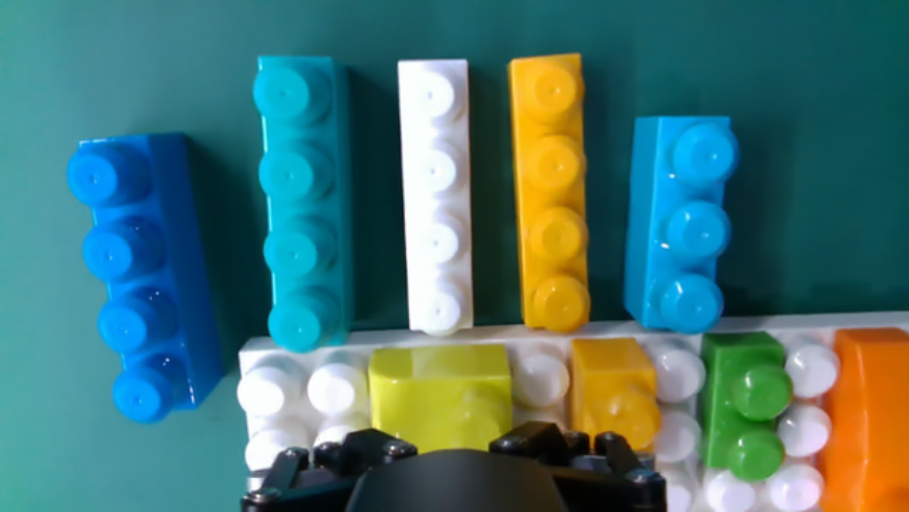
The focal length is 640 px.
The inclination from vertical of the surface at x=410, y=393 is 84°.
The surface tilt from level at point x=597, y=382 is 26°.
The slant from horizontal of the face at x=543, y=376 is 10°.
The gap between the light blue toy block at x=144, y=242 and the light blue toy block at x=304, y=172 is 45 millimetres.
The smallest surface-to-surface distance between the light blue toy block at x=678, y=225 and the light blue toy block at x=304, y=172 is 130 millimetres.
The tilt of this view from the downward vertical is 11°.
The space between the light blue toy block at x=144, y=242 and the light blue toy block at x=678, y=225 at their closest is 203 millimetres.
